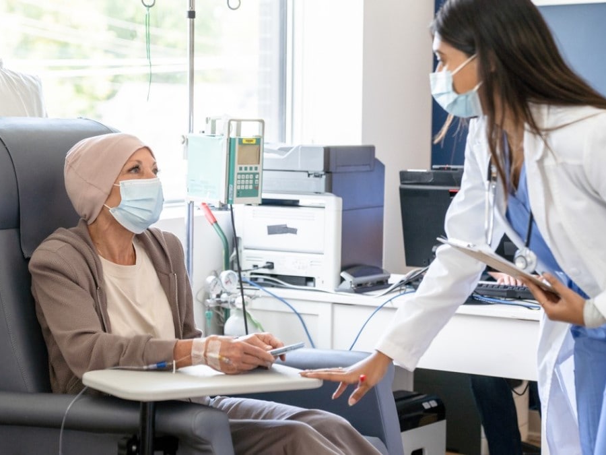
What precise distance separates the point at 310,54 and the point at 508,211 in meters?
2.40

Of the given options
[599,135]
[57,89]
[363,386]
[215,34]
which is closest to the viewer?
[599,135]

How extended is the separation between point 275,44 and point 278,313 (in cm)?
142

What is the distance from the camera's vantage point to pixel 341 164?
2.90 meters

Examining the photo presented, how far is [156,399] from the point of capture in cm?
151

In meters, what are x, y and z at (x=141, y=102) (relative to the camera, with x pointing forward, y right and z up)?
(3.16, -0.56, 0.43)

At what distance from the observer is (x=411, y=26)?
13.9 ft

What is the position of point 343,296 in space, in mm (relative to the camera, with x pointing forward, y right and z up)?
(2816, 125, -213)

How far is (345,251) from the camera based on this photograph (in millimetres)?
2906

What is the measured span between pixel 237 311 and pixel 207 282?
0.45ft

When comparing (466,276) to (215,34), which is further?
(215,34)

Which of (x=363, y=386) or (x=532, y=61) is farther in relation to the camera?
(x=363, y=386)

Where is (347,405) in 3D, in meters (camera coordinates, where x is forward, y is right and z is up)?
(2.16, 0.10, -0.42)

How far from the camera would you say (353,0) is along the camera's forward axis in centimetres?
378

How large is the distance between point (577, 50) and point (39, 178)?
3.04 m

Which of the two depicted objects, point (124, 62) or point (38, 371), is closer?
point (38, 371)

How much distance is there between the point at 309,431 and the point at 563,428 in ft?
1.64

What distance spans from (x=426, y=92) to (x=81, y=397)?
10.1 feet

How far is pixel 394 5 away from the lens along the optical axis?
13.3 feet

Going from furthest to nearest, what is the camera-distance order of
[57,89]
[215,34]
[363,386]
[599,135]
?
[215,34] → [57,89] → [363,386] → [599,135]

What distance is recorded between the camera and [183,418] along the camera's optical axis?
1.63 m

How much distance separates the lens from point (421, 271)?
9.44ft

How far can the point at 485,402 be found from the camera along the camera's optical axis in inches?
112
